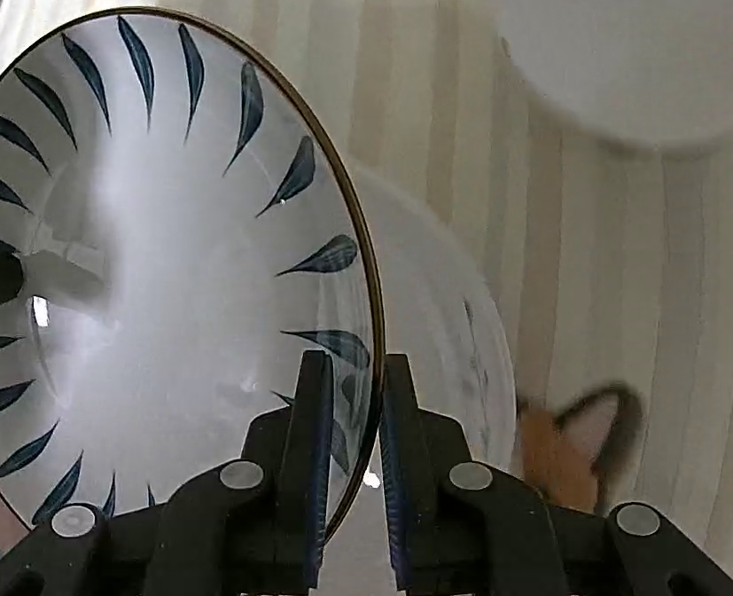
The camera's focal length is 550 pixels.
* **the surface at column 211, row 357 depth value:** 16.1 centimetres
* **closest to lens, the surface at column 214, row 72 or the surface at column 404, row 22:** the surface at column 214, row 72
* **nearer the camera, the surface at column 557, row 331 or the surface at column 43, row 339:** the surface at column 43, row 339
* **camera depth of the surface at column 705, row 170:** 19.5 centimetres
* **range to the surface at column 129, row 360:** 17.3 centimetres
